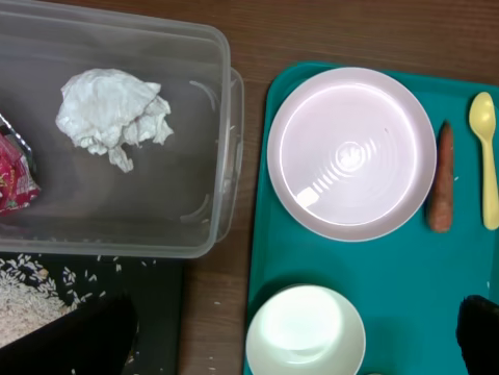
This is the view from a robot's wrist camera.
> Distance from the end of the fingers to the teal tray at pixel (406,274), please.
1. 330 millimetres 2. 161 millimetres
1.
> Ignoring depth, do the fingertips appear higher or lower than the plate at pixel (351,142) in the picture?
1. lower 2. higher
1.
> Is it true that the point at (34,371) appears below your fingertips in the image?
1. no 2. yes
2.
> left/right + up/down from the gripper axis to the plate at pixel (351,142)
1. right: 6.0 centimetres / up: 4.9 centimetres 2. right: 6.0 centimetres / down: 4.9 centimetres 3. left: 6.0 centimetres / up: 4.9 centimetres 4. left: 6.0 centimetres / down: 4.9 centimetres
2.
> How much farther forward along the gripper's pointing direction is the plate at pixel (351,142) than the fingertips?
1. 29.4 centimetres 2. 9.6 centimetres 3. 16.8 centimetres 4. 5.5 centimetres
1.
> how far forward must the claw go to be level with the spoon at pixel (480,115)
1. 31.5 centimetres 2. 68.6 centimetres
1.
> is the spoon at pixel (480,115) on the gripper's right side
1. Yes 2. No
1.
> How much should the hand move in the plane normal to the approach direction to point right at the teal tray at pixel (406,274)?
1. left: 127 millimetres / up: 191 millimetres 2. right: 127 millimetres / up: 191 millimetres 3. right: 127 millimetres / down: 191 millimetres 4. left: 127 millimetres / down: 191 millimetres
3.
